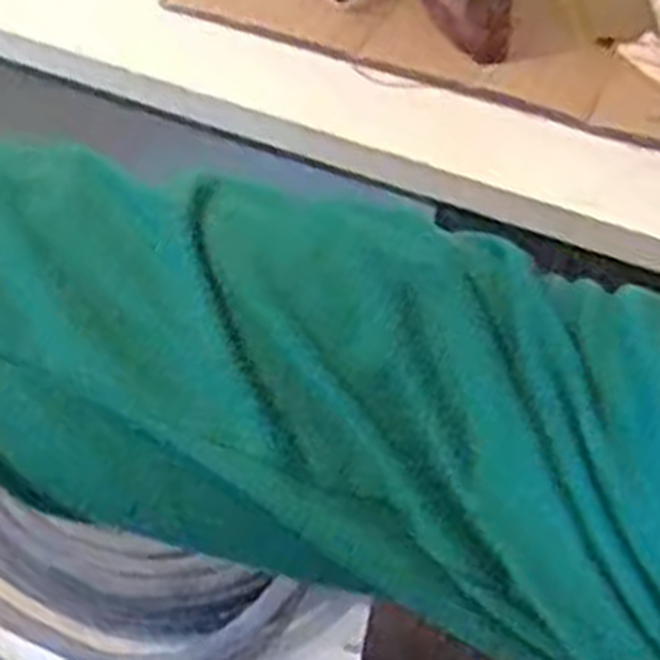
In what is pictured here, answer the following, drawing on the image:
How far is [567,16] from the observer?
1.824ft

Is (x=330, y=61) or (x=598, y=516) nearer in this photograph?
(x=598, y=516)

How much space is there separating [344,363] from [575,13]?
0.316 m

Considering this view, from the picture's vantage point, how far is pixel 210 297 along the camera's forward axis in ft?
0.972

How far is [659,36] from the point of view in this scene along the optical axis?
1.662ft

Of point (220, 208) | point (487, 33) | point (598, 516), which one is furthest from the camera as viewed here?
point (487, 33)

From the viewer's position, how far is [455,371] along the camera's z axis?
0.299 meters

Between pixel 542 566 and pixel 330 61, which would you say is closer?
pixel 542 566

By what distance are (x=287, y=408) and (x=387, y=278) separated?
0.137ft

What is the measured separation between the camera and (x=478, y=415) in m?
0.297

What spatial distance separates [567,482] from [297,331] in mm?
74

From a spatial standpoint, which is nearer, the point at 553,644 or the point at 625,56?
the point at 553,644

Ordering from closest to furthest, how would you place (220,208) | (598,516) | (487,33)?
1. (598,516)
2. (220,208)
3. (487,33)

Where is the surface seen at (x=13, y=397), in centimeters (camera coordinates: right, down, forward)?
(-7.9, 1.7, 30.0)

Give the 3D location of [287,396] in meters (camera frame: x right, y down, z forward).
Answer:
(-0.011, 0.016, 0.298)

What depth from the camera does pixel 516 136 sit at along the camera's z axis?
18.93 inches

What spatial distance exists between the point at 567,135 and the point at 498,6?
59 millimetres

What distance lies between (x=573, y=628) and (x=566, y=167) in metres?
0.231

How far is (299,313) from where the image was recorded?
0.984ft

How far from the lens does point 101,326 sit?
29.5 cm

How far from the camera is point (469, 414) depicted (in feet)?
0.976

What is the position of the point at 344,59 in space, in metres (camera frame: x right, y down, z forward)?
(0.006, -0.113, 0.501)

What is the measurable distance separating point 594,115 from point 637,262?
66 millimetres
